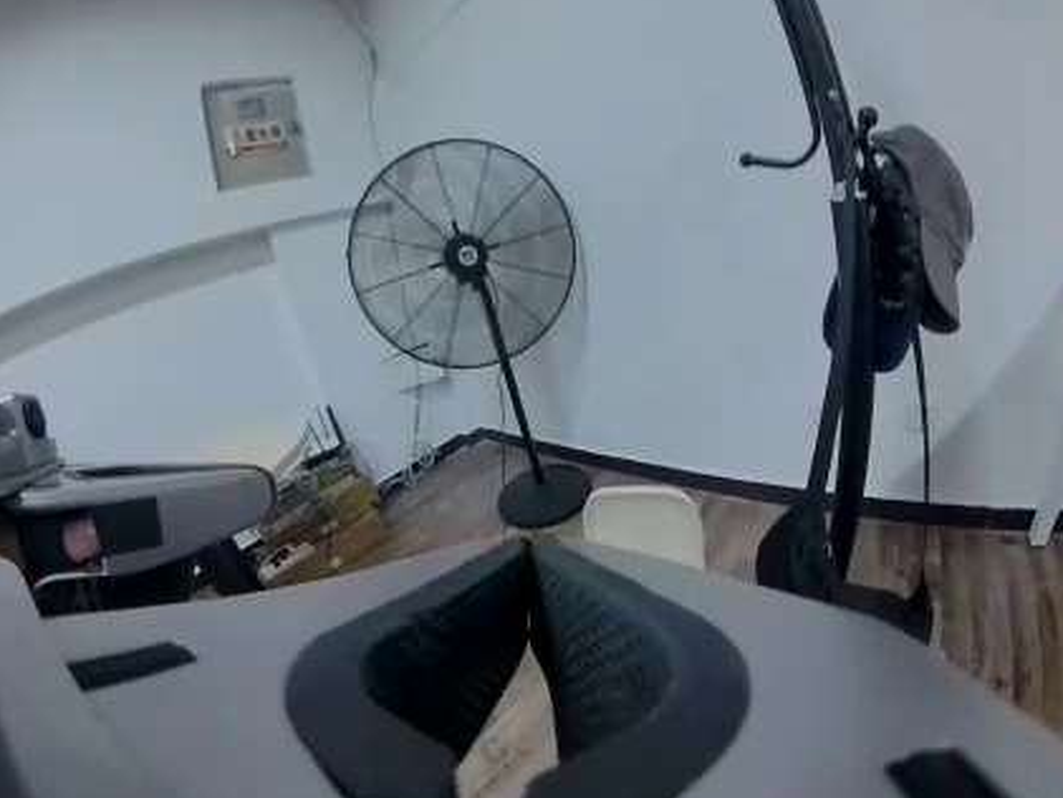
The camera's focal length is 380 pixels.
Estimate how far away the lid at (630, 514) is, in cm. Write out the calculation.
Physical size ≈ 19.0 cm
Endpoints: (586, 504), (702, 532)
Size in the image = sqrt((702 - 586)^2 + (532 - 504)^2) = 119 px
Depth = focal length * physical size / size in the image = 380 * 19.0 / 119 = 60.7 cm
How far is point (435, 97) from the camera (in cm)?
169.9
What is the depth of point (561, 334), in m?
1.731
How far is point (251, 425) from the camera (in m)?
1.754
